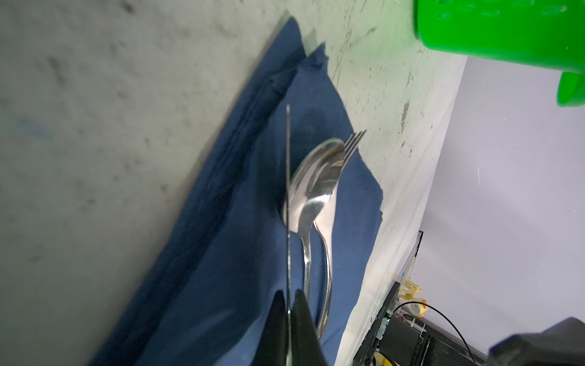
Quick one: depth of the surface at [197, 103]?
roughly 2.2 in

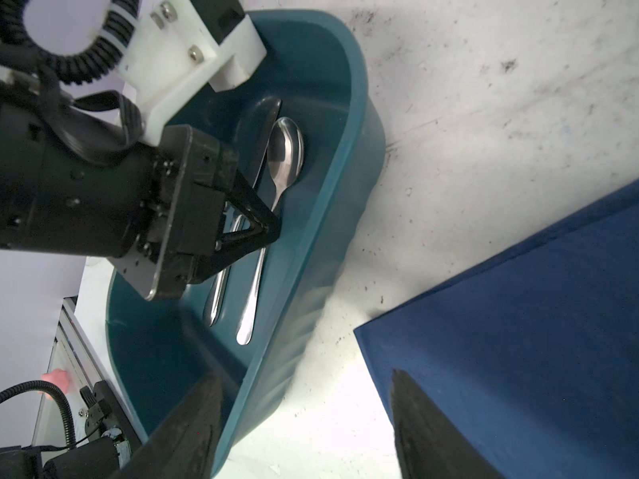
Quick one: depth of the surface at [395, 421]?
roughly 3.8 in

